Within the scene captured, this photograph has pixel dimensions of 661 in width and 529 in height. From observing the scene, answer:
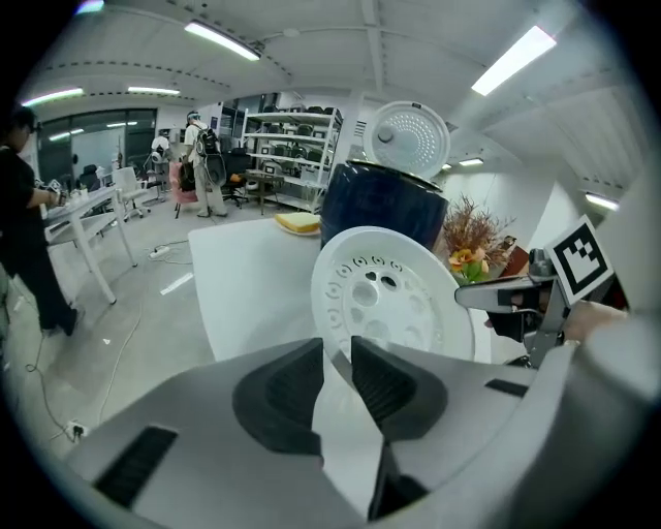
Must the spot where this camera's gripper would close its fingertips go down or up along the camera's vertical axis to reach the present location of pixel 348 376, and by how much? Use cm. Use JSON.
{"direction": "down", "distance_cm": 2.9}

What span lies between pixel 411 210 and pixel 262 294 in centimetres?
28.0

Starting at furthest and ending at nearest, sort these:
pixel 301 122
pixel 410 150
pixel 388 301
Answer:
pixel 301 122 > pixel 410 150 > pixel 388 301

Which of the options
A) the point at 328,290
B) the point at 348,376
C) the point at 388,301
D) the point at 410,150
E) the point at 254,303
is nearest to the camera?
the point at 348,376

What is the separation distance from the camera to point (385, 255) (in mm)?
177

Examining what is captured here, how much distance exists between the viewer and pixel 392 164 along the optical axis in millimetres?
422

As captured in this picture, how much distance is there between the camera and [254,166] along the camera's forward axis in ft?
10.555

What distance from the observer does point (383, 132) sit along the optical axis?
38.4cm

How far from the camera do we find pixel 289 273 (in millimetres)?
302

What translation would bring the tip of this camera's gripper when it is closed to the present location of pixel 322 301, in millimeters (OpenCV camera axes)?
(-17, -23, 11)

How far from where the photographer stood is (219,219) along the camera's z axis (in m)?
2.033

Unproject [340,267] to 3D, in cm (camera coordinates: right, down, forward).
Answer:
(0.5, 0.4, 14.9)

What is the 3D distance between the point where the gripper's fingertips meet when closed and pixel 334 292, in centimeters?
3.9

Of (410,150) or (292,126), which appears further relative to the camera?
(292,126)

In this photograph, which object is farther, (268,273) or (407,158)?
(407,158)

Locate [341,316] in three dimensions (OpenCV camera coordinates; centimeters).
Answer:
(0.6, 4.7, 13.1)

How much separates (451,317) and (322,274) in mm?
158

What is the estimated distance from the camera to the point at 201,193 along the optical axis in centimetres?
184.2

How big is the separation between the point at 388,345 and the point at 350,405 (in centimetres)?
12.1

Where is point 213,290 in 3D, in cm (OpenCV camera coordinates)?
(-19.8, 4.6, 21.5)

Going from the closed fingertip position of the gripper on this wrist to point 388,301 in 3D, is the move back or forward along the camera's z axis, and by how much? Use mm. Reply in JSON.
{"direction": "forward", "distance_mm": 46}

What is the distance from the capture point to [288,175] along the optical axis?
3178 millimetres

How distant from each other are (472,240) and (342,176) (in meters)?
0.344

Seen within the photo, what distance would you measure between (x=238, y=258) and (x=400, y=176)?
0.341 meters

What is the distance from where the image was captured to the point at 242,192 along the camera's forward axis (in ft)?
9.192

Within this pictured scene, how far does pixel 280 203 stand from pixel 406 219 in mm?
3411
